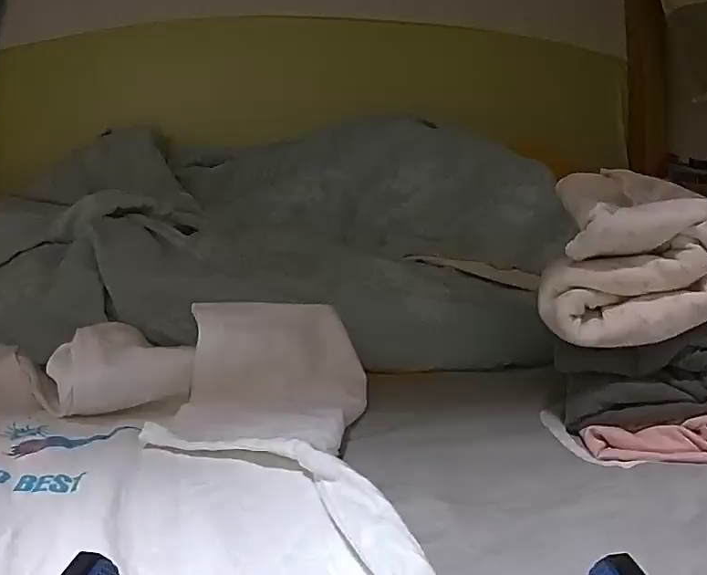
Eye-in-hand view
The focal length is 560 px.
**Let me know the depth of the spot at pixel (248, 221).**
79.1 centimetres or so.

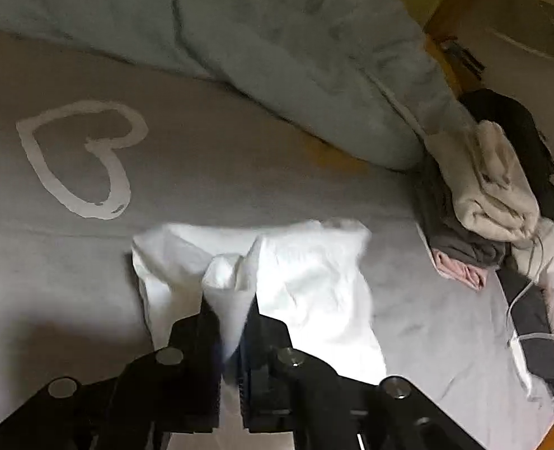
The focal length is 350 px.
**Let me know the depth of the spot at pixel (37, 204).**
18.5 centimetres or so.

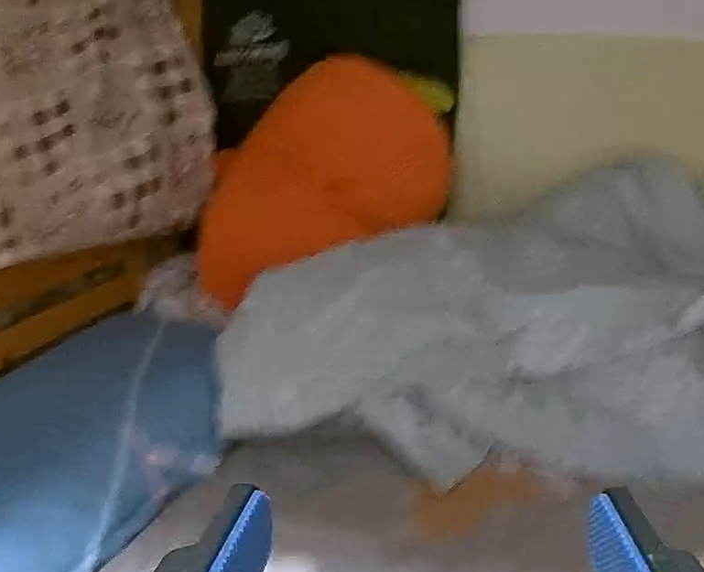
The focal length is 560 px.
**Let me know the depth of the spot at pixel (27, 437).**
49.1 centimetres or so.

